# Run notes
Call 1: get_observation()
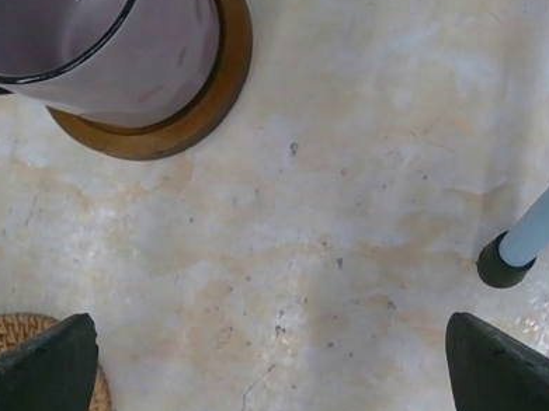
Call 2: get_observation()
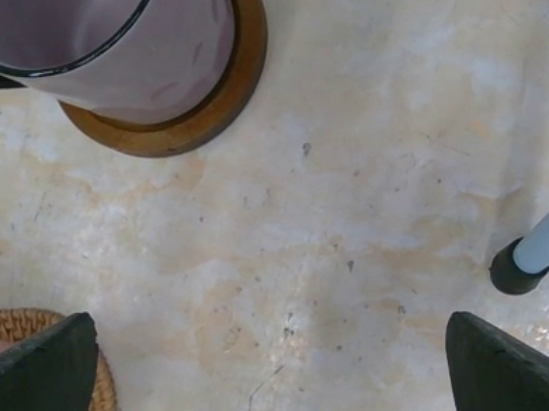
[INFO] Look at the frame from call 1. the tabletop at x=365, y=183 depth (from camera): 0.272 metres.
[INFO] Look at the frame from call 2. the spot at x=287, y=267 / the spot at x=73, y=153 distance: 0.124 metres.
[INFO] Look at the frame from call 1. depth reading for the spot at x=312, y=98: 0.282 metres.
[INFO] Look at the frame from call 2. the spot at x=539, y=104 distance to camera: 0.256 metres.
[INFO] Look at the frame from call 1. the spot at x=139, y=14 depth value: 0.205 metres.
